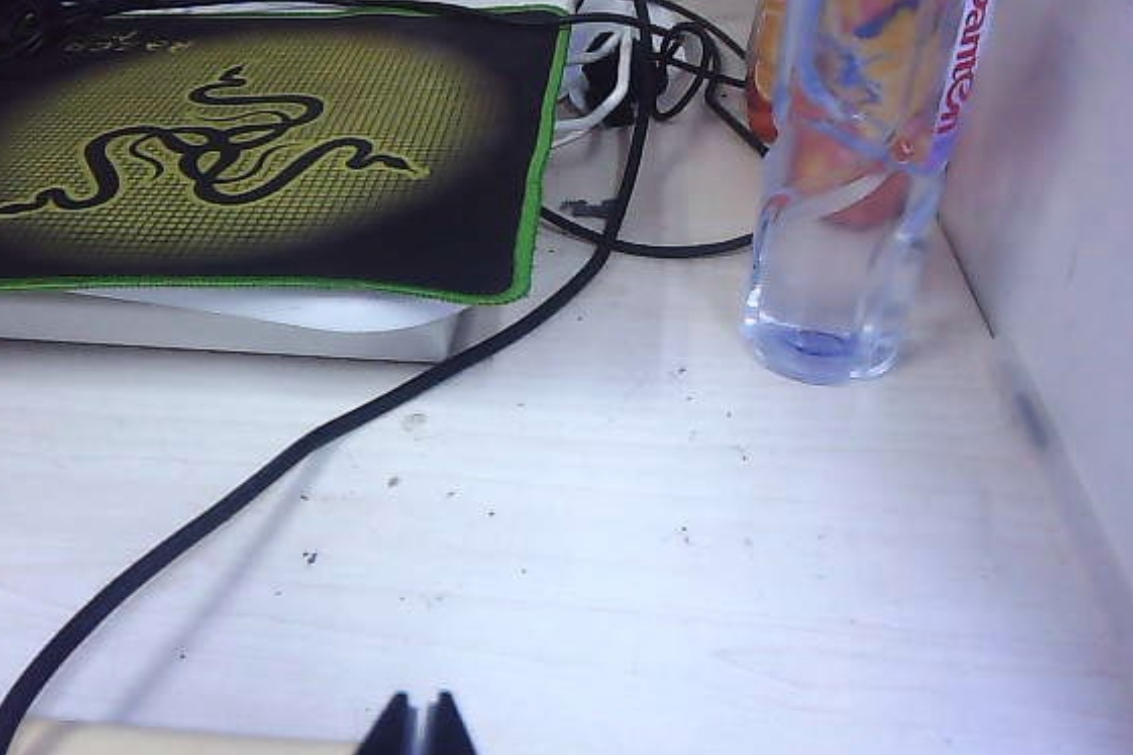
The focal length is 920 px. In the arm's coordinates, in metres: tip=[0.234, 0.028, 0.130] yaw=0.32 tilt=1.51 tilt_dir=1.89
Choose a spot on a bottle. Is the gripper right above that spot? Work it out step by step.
Bottle: pixel (869, 120)
Spot straight below the gripper: below the picture
Gap right in the picture ≈ 0.113 m
Gap up in the picture ≈ 0.211 m
Picture right, in the arm's axes = (cos(yaw), sin(yaw)) = (cos(0.32), sin(0.32)) = (0.949, 0.315)
Picture up, in the arm's axes = (-sin(yaw), cos(yaw)) = (-0.315, 0.949)
Move = gap right × picture right + gap up × picture up = 0.113 × (0.949, 0.315) + 0.211 × (-0.315, 0.949) = (0.041, 0.236) m
Goal = tip + move = (0.234, 0.028) + (0.041, 0.236) = (0.275, 0.264) m
Distance to move = √(0.041² + 0.236²) = 0.240 m
Lined up (within 0.02 m)? 0.240 ≥ 0.02, so no
